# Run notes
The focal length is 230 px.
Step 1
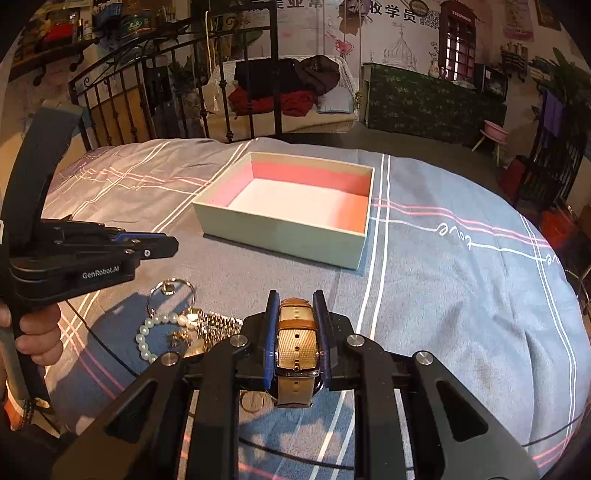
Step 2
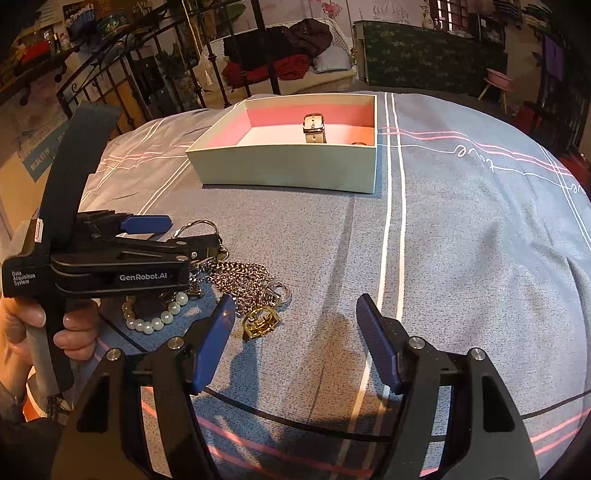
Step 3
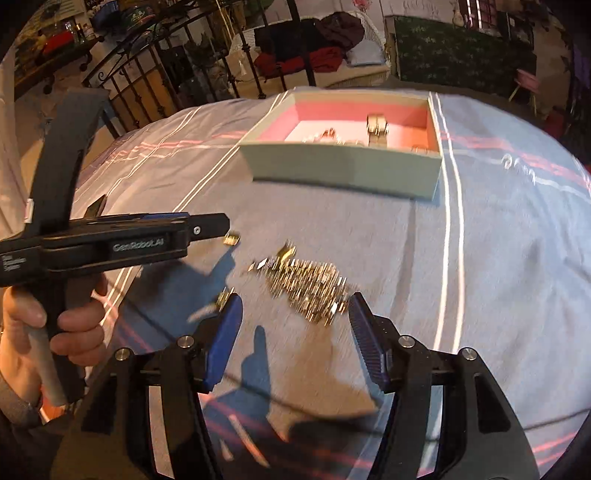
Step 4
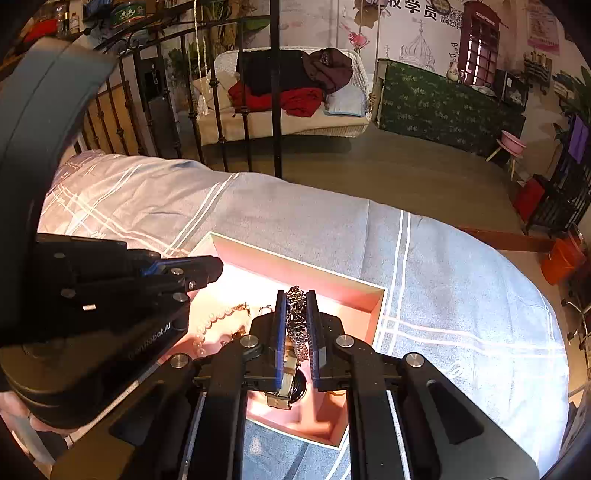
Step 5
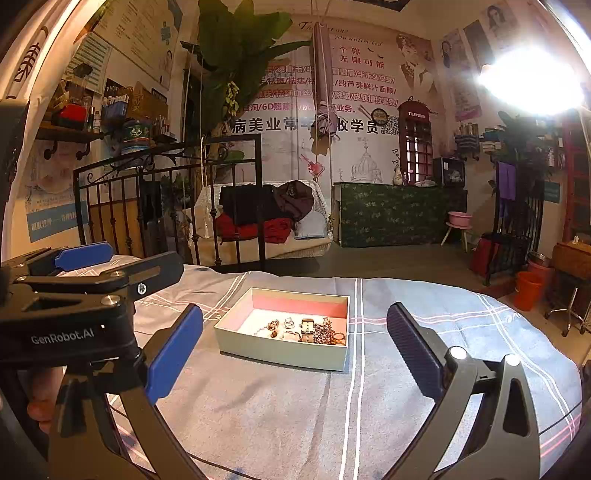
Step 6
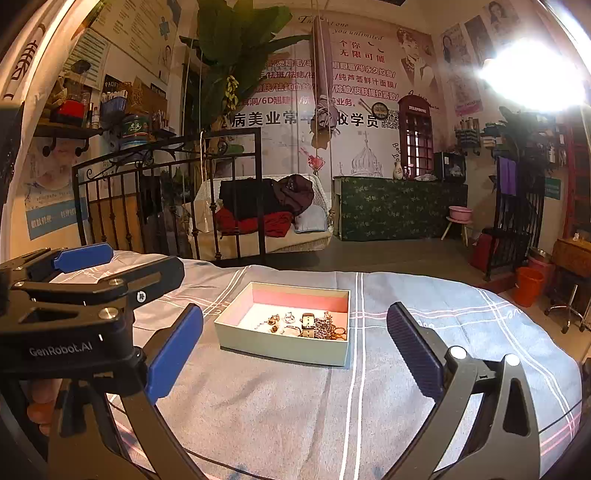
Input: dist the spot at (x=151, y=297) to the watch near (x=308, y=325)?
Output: 29.9 cm
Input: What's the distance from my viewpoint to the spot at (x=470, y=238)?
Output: 236.7 cm
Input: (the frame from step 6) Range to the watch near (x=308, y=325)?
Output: 35.3 cm
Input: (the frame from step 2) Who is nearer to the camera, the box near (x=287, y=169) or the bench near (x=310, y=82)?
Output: the box
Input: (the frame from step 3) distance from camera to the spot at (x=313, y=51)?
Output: 111.5 cm
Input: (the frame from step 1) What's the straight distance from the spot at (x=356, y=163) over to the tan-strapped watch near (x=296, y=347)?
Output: 39.8 cm
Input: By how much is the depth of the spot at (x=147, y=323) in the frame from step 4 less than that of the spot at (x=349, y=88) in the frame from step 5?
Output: 247.0 cm
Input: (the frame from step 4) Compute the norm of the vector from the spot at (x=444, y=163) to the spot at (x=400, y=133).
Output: 57.5 cm
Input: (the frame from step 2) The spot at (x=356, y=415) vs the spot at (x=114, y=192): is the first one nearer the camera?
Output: yes
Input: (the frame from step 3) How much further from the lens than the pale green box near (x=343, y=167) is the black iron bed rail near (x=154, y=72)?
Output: 55.2 cm
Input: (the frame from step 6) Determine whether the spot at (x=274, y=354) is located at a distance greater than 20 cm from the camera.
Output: yes
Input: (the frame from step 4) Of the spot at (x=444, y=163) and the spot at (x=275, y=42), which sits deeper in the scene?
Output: the spot at (x=444, y=163)
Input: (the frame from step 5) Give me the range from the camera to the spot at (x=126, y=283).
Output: 7.5 cm
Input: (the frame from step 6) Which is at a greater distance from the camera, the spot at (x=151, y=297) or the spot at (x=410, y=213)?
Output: the spot at (x=410, y=213)
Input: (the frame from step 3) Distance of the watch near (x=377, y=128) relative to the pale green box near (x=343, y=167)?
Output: 4.9 cm
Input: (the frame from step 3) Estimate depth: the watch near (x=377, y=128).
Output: 17.8 cm
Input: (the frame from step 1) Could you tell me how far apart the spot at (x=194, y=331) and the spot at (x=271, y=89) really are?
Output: 160.1 cm
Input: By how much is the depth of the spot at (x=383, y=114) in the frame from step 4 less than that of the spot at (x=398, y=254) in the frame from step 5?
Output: 45.2 cm
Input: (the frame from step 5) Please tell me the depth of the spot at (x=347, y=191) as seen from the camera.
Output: 248.1 cm
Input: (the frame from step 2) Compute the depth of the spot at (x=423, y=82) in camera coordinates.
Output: 168.7 cm
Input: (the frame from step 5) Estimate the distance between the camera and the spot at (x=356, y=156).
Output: 277.7 cm
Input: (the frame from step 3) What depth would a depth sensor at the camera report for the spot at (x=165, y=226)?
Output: 10.4 cm
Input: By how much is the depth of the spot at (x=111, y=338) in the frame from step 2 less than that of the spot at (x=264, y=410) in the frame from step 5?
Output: 8.5 cm
